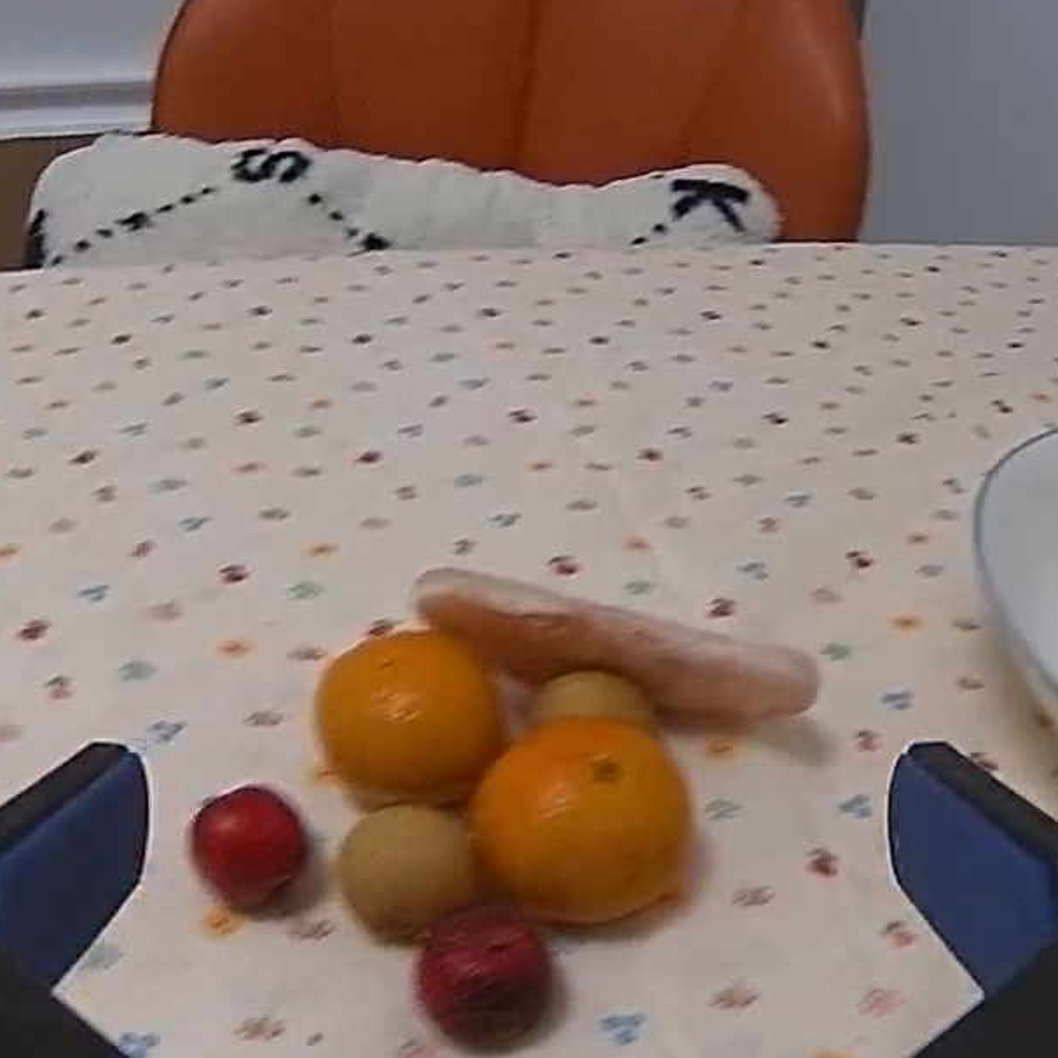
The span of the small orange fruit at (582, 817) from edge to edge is 4.2 centimeters.
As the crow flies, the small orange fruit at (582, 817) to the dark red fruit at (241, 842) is 6.4 centimeters.
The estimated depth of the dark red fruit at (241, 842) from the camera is 23.4 centimeters.
